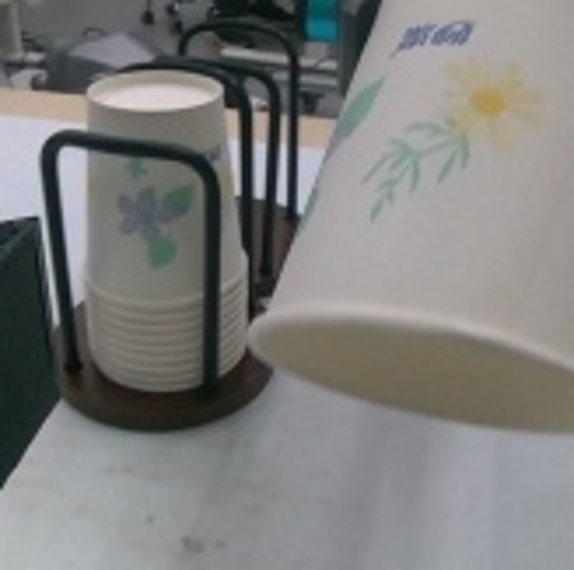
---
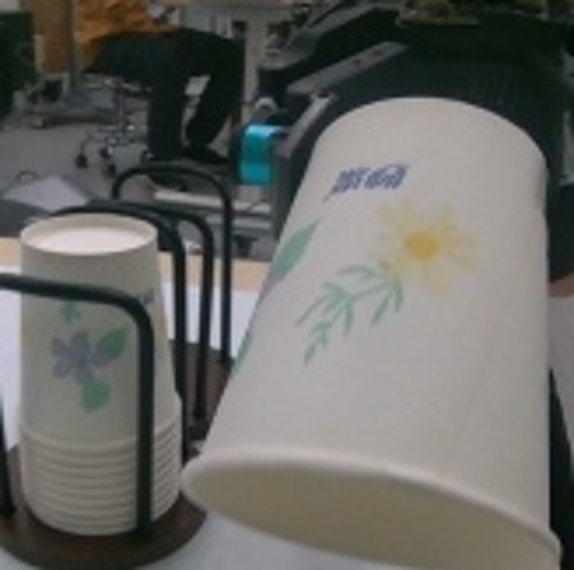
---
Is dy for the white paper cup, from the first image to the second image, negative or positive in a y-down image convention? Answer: positive
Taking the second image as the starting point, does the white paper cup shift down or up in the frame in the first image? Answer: up
